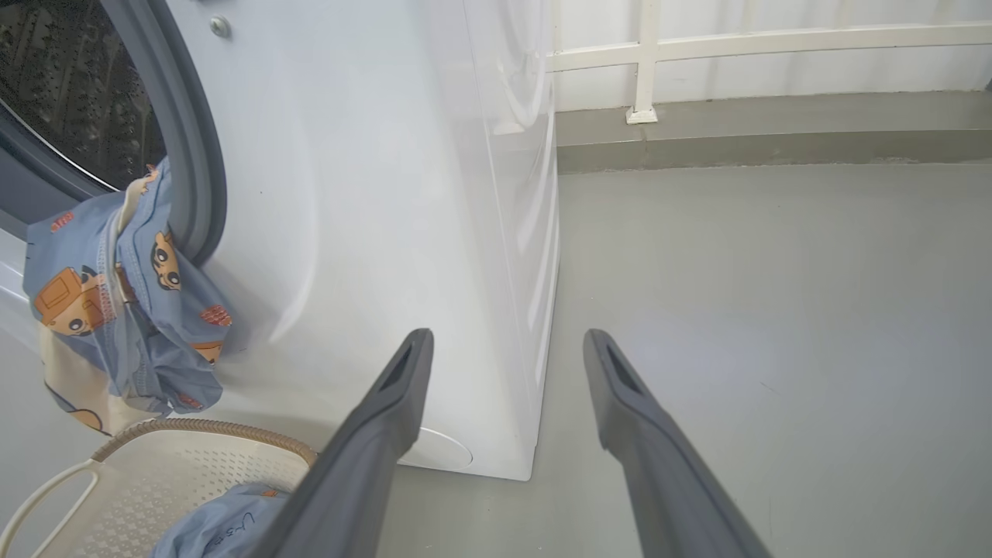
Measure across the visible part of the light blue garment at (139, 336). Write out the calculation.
Real size ~ 17.3 cm
Edge pixels: (86, 201), (170, 412)
Size in the image = sqrt((170 - 86)**2 + (412 - 201)**2) = 227 px
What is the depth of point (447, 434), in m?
0.35
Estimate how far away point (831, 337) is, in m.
0.48
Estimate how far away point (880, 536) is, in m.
0.32
